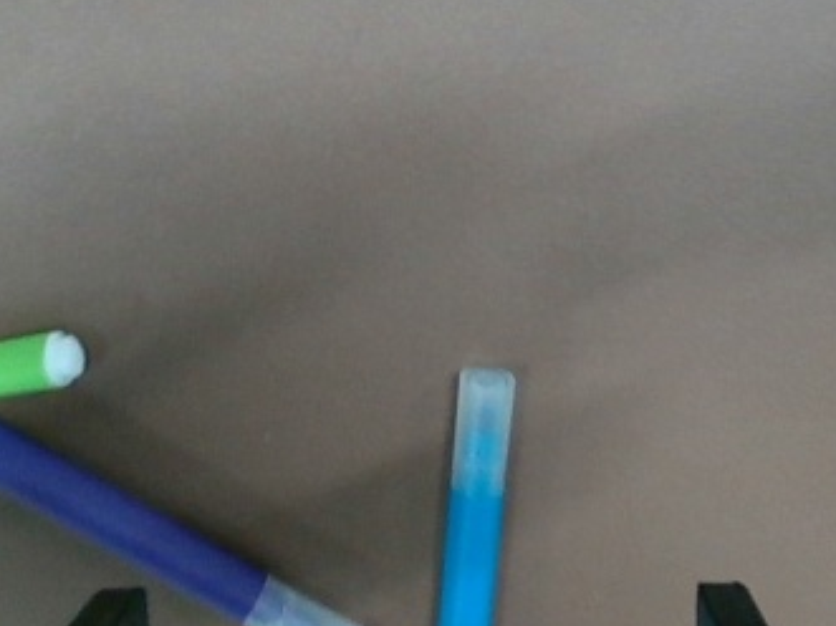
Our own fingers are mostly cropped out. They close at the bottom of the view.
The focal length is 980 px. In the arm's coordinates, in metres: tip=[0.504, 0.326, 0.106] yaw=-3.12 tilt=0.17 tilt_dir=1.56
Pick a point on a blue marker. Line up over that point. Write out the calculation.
Blue marker: pixel (486, 387)
Where the gripper would land: (447, 348)
Error right in the image ≈ 0.011 m
Error up in the image ≈ -0.010 m
Image right, in the arm's axes = (cos(yaw), sin(yaw)) = (cos(-3.12), sin(-3.12)) = (-1.000, -0.022)
Image up, in the arm's axes = (-sin(yaw), cos(yaw)) = (0.022, -1.000)
Move = error right · image right + error up · image up = 0.011 · (-1.000, -0.022) + (-0.010) · (0.022, -1.000) = (-0.011, 0.010) m
Target = tip + move = (0.504, 0.326) + (-0.011, 0.010) = (0.493, 0.336) m
Distance to move = √((-0.011)² + 0.010²) = 0.015 m
Lined up before the move (within 0.02 m)? 0.015 < 0.02, so yes
